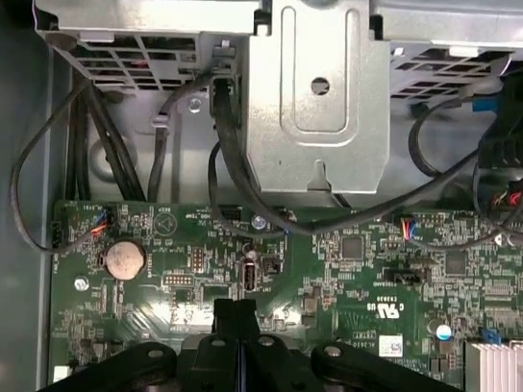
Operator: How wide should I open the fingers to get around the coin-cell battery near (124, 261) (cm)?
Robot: approximately 2.1 centimeters
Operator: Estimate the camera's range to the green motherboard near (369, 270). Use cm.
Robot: approximately 20.7 centimeters
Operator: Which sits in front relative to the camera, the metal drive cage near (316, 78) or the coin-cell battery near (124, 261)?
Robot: the metal drive cage
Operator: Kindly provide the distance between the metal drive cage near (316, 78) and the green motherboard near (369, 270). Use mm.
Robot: approximately 127 millimeters
